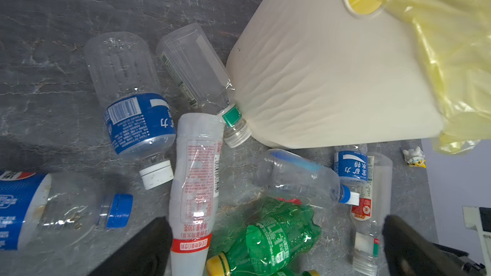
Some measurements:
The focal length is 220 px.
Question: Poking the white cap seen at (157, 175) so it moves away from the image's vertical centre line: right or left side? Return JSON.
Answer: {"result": "right"}

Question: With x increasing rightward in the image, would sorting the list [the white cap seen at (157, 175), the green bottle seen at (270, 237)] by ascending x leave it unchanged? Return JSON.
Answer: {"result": "yes"}

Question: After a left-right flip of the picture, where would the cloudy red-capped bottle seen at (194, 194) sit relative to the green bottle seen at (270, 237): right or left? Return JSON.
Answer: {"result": "right"}

